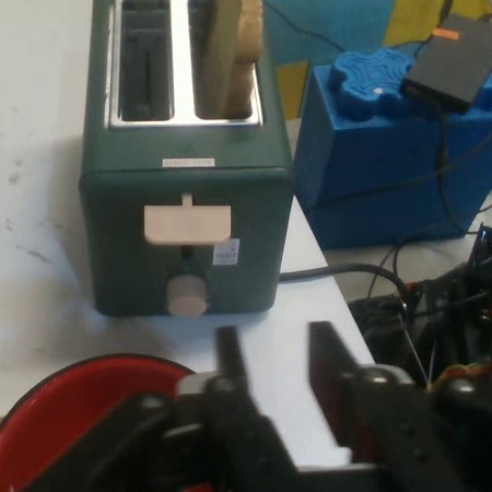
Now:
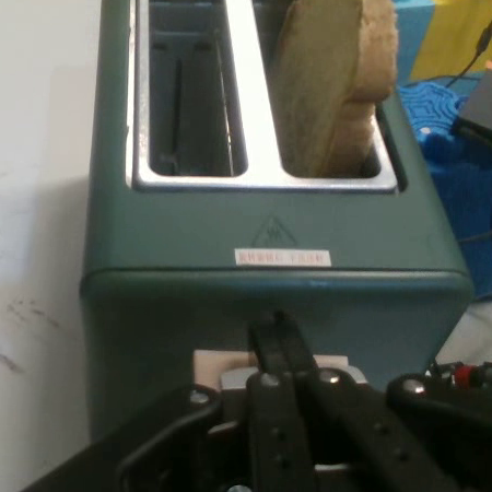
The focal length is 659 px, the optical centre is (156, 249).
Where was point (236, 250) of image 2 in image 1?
[163, 160]
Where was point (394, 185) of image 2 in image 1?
[260, 120]
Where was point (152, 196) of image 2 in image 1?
[119, 133]
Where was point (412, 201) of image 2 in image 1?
[269, 129]
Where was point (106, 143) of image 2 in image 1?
[93, 104]
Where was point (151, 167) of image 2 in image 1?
[118, 117]
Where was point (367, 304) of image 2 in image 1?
[236, 187]
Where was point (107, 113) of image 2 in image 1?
[94, 85]
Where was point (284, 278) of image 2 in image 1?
[189, 173]
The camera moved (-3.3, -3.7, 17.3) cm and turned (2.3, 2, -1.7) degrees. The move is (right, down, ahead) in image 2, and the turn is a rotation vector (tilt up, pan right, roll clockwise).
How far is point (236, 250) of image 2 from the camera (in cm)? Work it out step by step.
Match in image 1: (163, 160)
Lens distortion: small
Without the rotation = (163, 160) rotated by (-2.3, -2, 1.7) degrees = (142, 187)
Shift in x = 142 - 236 = -94 px
Pixels from centre = 142 - 156 = -14 px
Depth = (focal length * move right - pixels from centre * move ahead) / shift = (659 * (-3.3) - (-14) * 17.3) / (-94) = (-2174.7 - (-242.2)) / (-94) = -1932.5 / (-94) = 20.6 cm
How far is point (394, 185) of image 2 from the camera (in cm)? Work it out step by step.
Match in image 1: (260, 120)
Lens distortion: small
Without the rotation = (260, 120) rotated by (-2.3, -2, 1.7) degrees = (239, 151)
Shift in x = 239 - 394 = -155 px
Pixels from centre = 239 - 156 = 83 px
Depth = (focal length * move right - pixels from centre * move ahead) / shift = (659 * (-3.3) - 83 * 17.3) / (-155) = (-2174.7 - 1435.9) / (-155) = -3610.6 / (-155) = 23.3 cm
